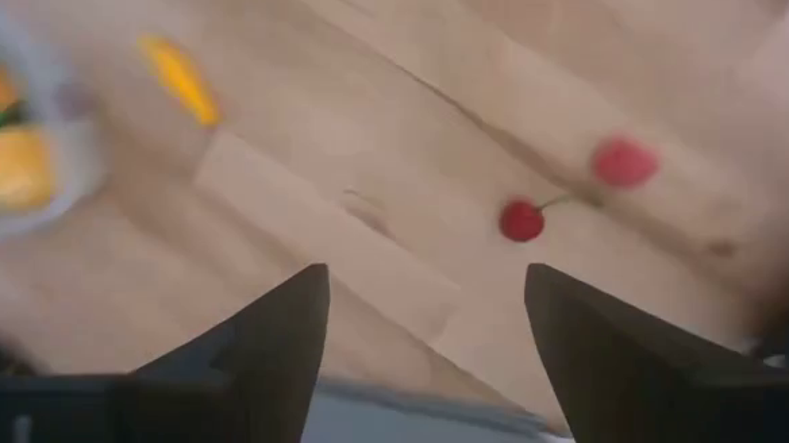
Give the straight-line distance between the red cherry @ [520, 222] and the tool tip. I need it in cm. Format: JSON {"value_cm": 16.5}
